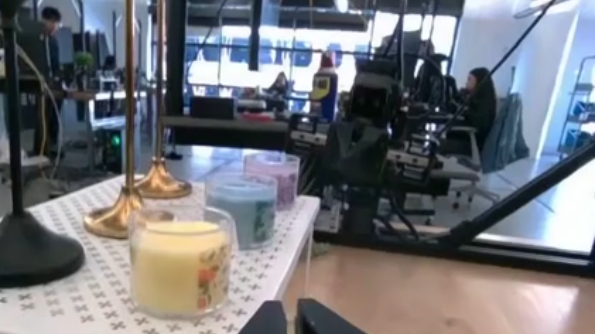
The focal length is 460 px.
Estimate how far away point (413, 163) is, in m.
0.559
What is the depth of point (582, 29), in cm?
322.3
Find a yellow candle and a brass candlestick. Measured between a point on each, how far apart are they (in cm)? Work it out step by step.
Yellow candle: pixel (180, 249), depth ≈ 20.6 cm
Brass candlestick: pixel (158, 186), depth ≈ 42.5 cm
Offset across the image ≈ 7.2 cm
Depth offset = 42.5 − 20.6 = 21.9 cm
Straight-line distance = √(offset across the image² + depth offset²) = √(7.2² + 21.9²) = 23.1 cm
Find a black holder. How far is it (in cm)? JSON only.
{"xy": [23, 256], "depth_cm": 24.0}
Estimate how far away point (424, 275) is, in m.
0.646
